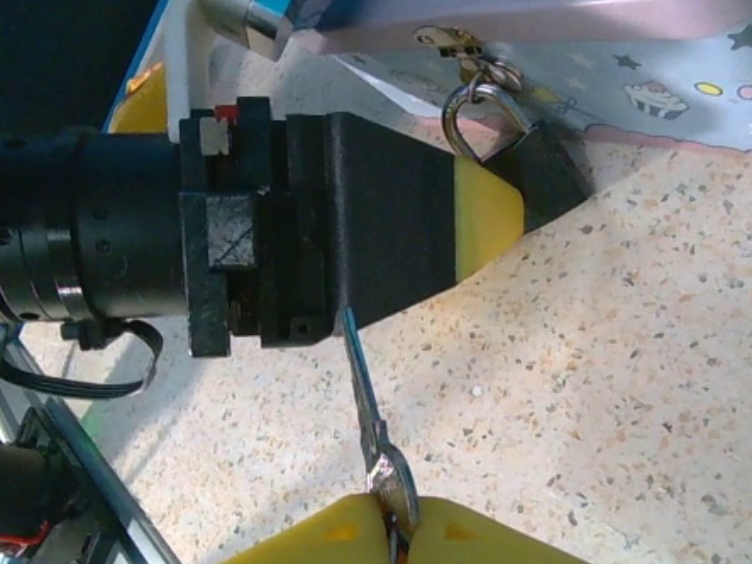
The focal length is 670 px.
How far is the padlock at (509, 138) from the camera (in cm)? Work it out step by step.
Physical size ~ 5.2 cm
Opposite edges: (464, 87), (573, 209)
Apparent size = sqrt((573 - 464)**2 + (209 - 87)**2) = 164 px
Distance from the camera = focal length * physical size / apparent size = 670 * 5.2 / 164 = 21.2 cm
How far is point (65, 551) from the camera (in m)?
0.373
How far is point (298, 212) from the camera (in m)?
0.172
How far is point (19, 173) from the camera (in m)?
0.174
